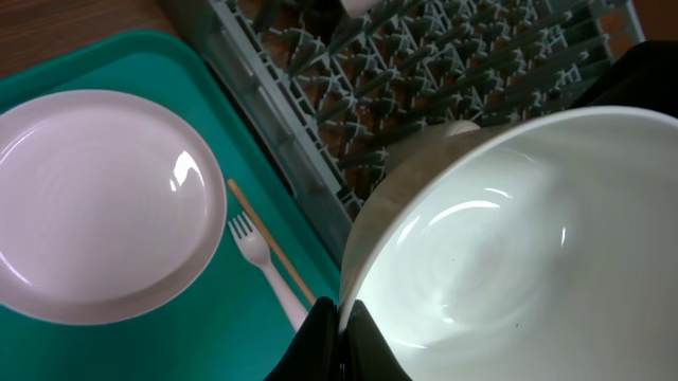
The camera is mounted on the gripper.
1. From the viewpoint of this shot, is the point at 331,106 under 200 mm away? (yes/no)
No
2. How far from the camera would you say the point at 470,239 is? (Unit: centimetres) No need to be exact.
I'd estimate 14 cm.
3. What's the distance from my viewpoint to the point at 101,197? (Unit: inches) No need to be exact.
It's 11 in away.
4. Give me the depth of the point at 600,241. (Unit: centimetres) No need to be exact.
I'd estimate 13 cm.
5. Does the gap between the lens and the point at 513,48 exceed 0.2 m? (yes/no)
Yes
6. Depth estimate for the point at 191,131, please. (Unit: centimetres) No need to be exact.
Roughly 30 cm from the viewpoint.
